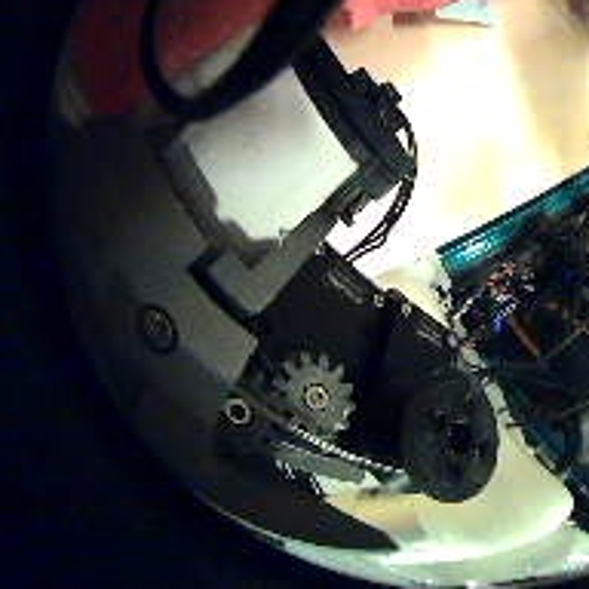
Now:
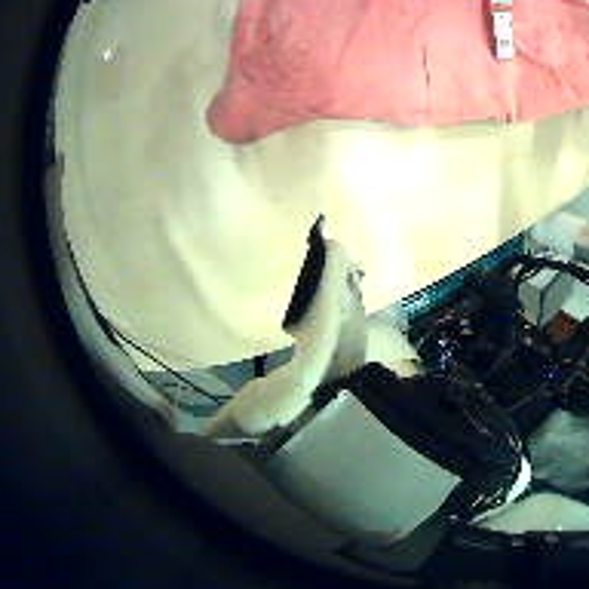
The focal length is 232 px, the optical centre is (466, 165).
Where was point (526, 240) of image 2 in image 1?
out of view
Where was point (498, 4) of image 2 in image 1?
out of view
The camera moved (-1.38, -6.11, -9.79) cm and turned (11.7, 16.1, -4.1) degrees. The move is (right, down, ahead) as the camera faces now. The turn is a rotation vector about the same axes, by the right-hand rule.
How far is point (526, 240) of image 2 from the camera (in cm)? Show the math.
In image 1: out of view, so can't triangulate
Depth ≈ 54.7 cm
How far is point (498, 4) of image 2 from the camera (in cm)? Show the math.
In image 1: out of view, so can't triangulate
Depth ≈ 26.6 cm
